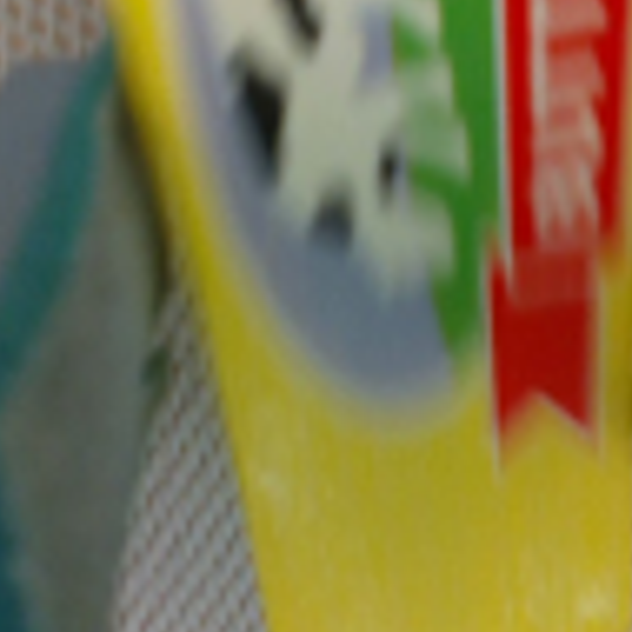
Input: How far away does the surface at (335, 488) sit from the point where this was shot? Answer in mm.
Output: Around 64 mm
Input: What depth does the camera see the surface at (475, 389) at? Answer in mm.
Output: Around 59 mm
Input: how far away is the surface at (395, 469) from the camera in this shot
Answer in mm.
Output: Around 62 mm
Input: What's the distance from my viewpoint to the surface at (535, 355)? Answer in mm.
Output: Around 61 mm
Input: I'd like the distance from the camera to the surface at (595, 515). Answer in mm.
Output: Around 62 mm
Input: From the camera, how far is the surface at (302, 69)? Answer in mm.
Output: Around 51 mm
